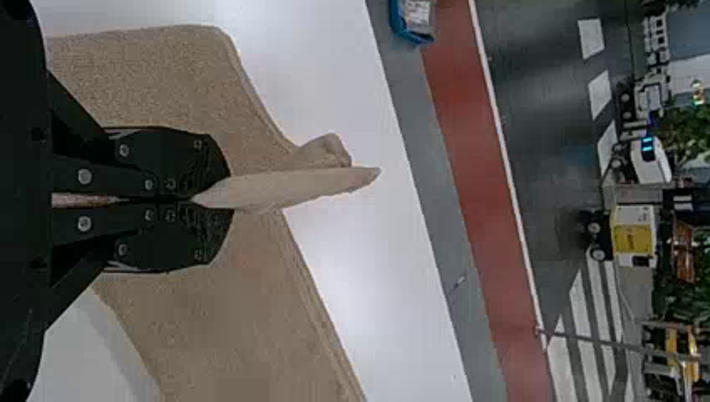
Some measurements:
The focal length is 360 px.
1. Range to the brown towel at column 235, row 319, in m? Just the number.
0.333
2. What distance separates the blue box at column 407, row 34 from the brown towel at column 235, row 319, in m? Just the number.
1.911
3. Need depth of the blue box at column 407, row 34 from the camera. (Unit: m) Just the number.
1.921
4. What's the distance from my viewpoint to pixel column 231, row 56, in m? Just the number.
0.341
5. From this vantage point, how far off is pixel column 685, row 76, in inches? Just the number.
398.5
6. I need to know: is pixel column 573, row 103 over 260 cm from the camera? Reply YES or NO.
YES.
